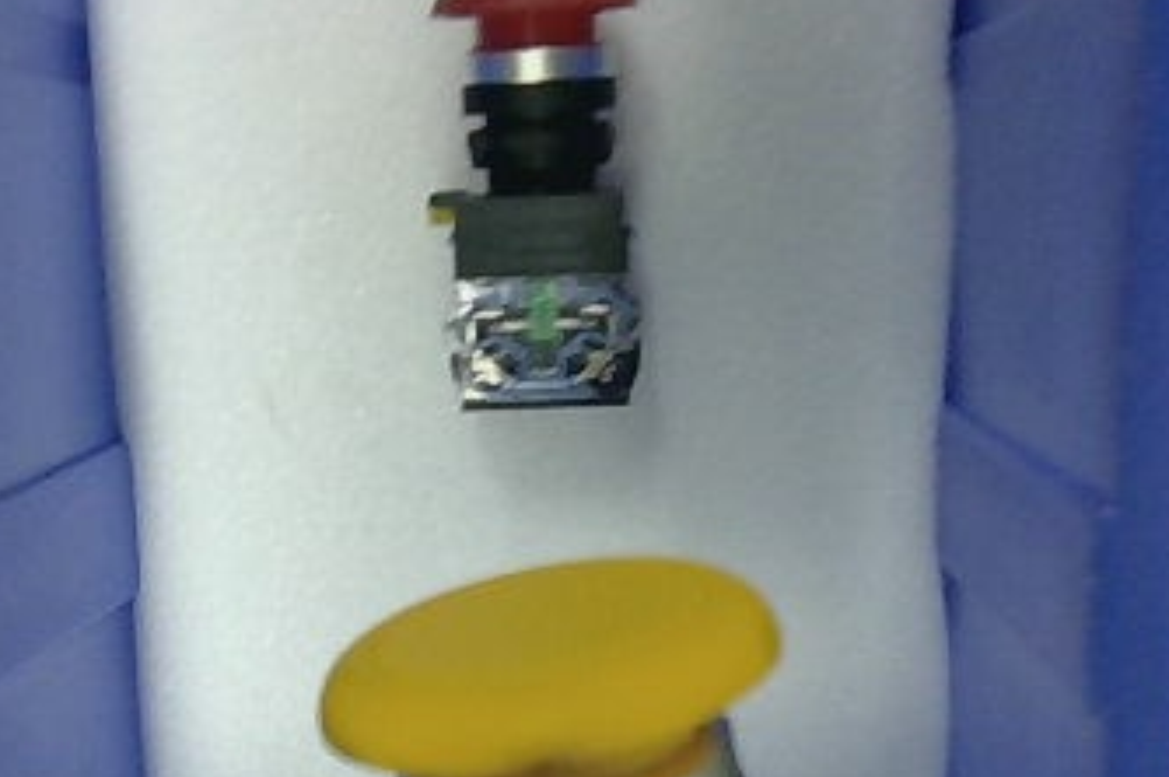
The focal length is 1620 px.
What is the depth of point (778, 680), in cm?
34.5
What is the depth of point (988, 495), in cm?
29.0
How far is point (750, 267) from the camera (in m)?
0.331
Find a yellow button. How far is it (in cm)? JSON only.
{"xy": [547, 673], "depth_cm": 14.2}
